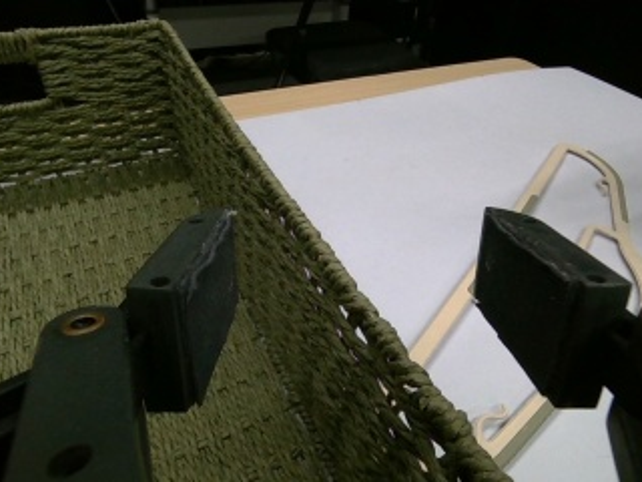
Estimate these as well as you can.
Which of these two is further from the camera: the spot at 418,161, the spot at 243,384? spot at 418,161
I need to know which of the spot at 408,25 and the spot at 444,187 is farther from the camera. spot at 408,25
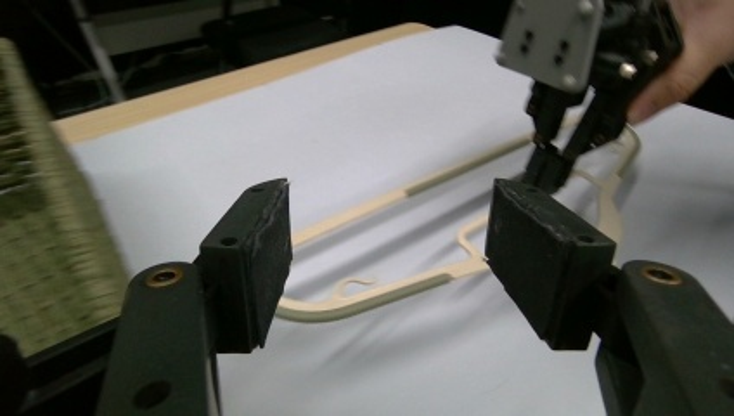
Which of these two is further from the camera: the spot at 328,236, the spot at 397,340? spot at 328,236
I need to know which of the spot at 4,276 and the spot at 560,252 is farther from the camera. spot at 4,276
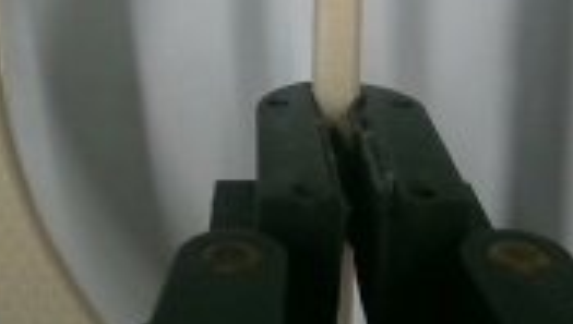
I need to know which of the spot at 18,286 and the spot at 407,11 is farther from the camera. spot at 407,11
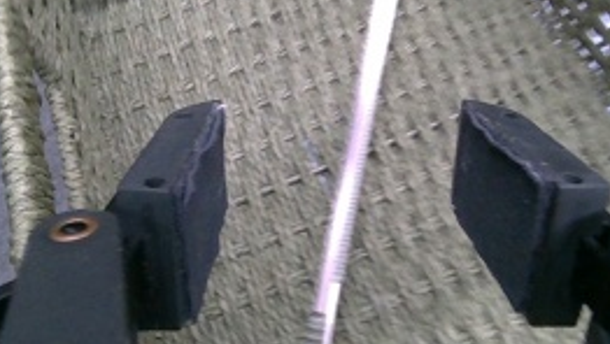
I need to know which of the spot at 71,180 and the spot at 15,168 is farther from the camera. spot at 71,180
